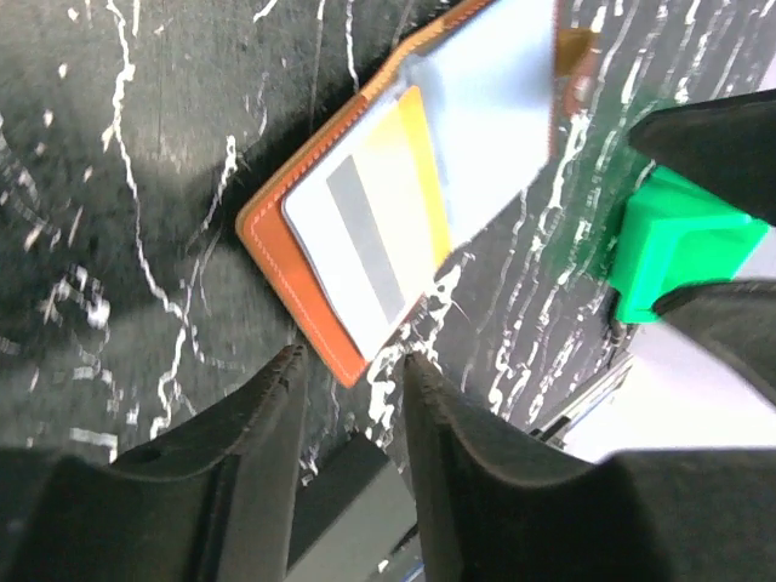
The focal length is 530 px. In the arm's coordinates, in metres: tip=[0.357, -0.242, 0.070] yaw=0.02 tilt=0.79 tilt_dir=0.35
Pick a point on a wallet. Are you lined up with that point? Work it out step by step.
Wallet: at (432, 148)
Where the gripper would land, going straight down: (278, 303)
Gap right in the picture ~ 0.070 m
Gap up in the picture ~ 0.034 m
Picture right, in the arm's axes = (cos(yaw), sin(yaw)) = (cos(0.02), sin(0.02)) = (1.000, 0.020)
Picture up, in the arm's axes = (-sin(yaw), cos(yaw)) = (-0.020, 1.000)
Move = gap right * picture right + gap up * picture up = 0.070 * (1.000, 0.020) + 0.034 * (-0.020, 1.000) = (0.069, 0.035) m
Target = tip + move = (0.357, -0.242) + (0.069, 0.035) = (0.426, -0.207) m
Distance to move = sqrt(0.069**2 + 0.035**2) = 0.077 m
Lined up (within 0.02 m)? 0.077 >= 0.02, so no
